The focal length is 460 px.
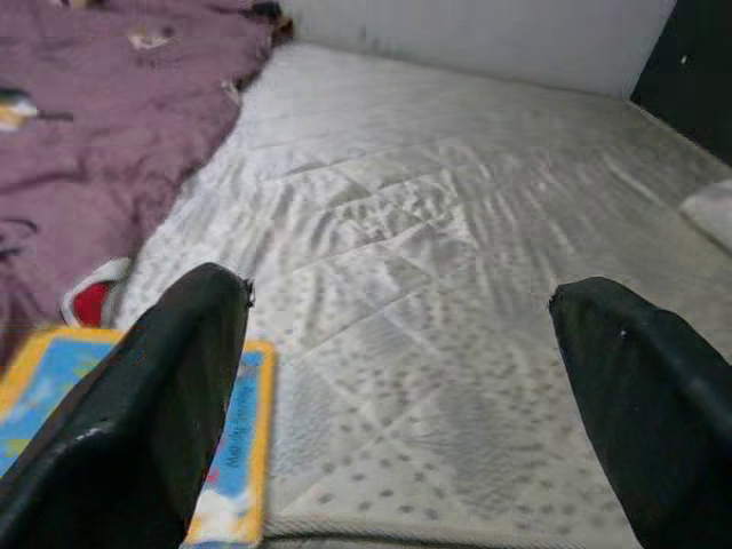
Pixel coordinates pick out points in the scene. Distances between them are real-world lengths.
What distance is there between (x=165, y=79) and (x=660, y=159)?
1.033 m

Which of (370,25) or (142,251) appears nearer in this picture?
(142,251)

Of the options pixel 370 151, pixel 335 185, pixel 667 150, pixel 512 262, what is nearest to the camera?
pixel 512 262

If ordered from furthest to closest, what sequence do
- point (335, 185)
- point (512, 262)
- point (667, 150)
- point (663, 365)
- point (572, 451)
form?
point (667, 150) > point (335, 185) > point (512, 262) > point (572, 451) > point (663, 365)

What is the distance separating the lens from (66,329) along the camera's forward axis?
0.372 m

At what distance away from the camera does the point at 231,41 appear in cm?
105.1

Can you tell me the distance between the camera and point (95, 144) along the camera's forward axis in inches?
23.65

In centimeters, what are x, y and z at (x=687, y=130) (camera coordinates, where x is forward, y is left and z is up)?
(117.4, -80.8, 35.3)

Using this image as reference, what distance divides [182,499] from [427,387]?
0.347m

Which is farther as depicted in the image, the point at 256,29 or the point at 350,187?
the point at 256,29

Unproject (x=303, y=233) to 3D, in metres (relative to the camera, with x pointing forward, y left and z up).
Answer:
(0.557, 0.075, 0.044)

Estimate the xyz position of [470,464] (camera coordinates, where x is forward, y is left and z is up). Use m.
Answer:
(0.349, -0.078, -0.145)

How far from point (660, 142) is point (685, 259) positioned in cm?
59.7

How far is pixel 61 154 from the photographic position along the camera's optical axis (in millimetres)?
561

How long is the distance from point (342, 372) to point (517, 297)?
0.236 metres

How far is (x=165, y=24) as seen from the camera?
106.5 centimetres

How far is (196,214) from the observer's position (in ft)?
1.814

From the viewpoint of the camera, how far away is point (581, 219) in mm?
725

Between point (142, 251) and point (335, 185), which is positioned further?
point (335, 185)

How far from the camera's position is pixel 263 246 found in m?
0.524

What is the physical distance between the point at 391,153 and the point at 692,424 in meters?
0.765

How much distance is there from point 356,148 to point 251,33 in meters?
0.558

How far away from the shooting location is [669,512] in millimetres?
67
